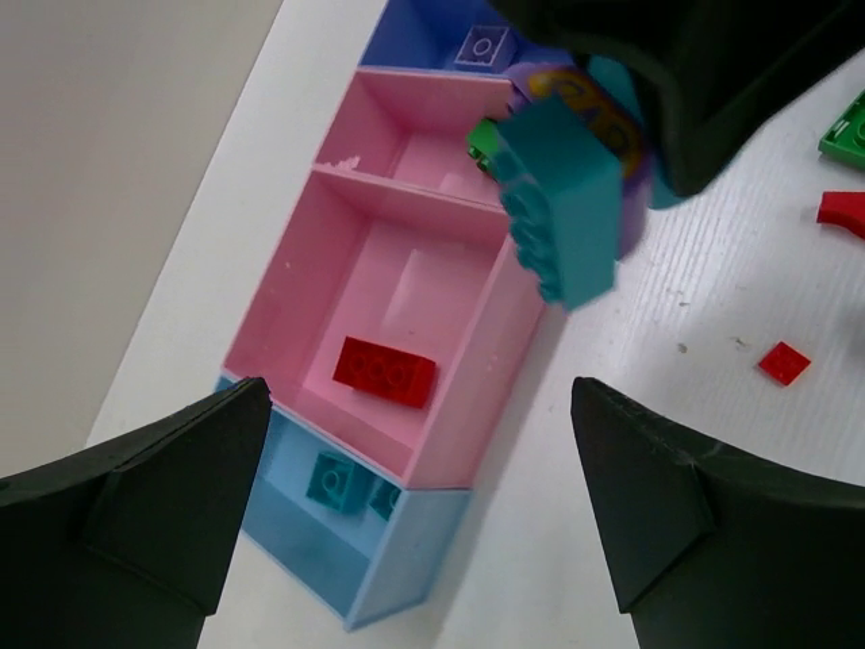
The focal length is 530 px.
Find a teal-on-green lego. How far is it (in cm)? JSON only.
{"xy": [557, 175], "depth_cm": 13.4}
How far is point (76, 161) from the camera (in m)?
0.452
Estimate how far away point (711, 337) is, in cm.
27.7
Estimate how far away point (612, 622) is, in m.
0.265
